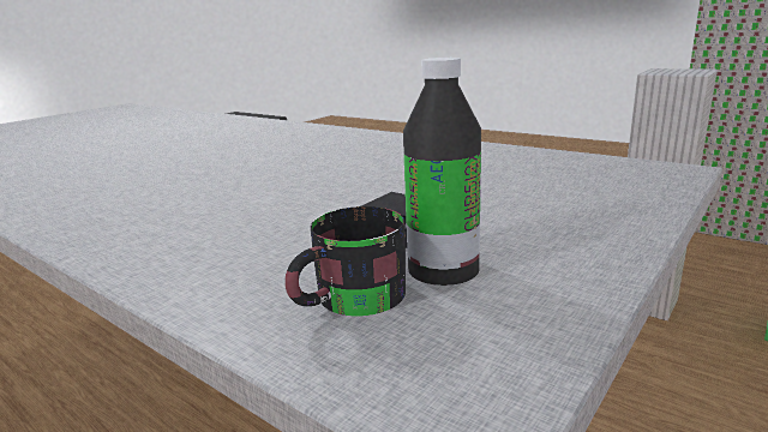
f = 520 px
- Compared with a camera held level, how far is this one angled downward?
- Approx. 21 deg.
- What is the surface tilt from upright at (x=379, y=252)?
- Approx. 0 deg.
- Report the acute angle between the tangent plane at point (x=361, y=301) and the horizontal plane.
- Approx. 88 deg.
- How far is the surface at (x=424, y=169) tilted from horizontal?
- Approx. 90 deg.
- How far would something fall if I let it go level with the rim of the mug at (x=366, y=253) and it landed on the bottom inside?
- Approx. 6cm.
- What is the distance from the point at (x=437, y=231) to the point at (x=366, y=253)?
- Approx. 7cm.
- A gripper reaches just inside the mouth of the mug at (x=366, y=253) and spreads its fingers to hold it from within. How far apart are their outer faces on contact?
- Approx. 7cm.
